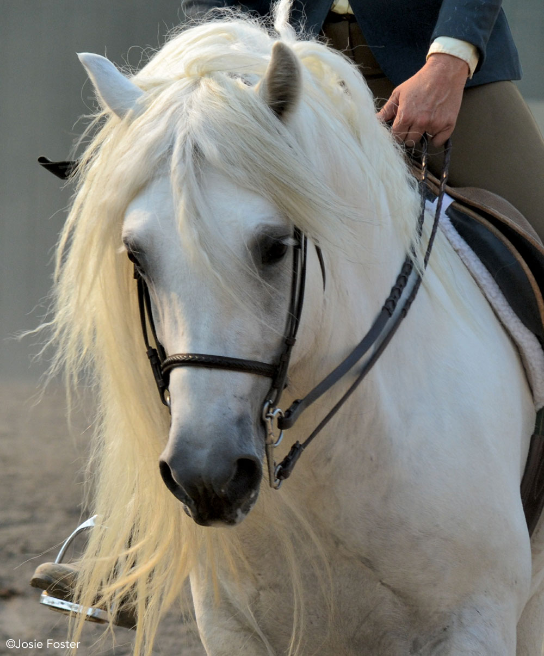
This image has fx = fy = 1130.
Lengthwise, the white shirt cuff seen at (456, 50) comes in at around 7 centimeters.
